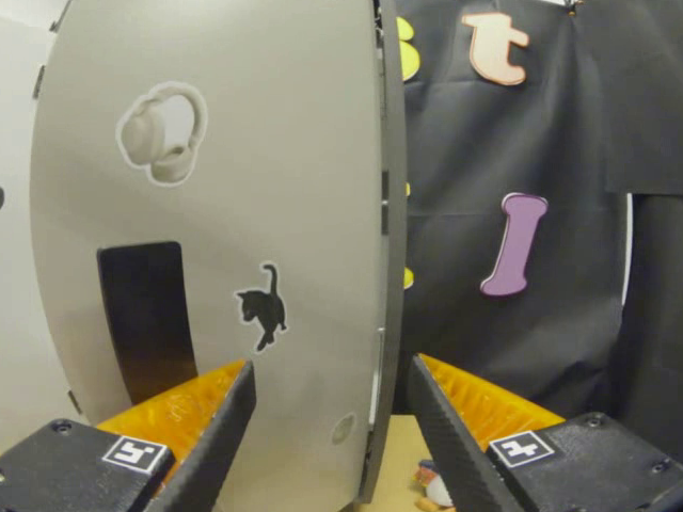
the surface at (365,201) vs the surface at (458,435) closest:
surface at (458,435)
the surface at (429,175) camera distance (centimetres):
78.6
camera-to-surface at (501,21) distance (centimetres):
66.3
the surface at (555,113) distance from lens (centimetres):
70.2
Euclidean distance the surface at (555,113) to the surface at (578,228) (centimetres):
35.0
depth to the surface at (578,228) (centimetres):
75.0
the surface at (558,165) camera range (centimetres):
73.1
